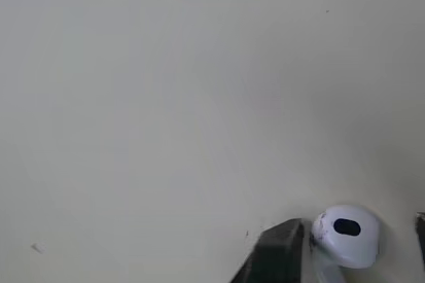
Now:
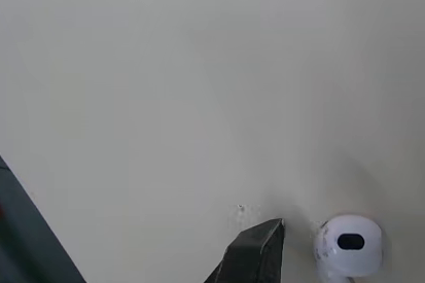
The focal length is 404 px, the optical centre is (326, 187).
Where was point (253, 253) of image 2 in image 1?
on the gripper
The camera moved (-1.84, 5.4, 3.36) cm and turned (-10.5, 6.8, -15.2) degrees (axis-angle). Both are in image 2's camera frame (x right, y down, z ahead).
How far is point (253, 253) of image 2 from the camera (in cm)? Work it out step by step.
Same point in image 1: it moves with the camera, so can't triangulate
Depth by eye ≈ 7.7 cm
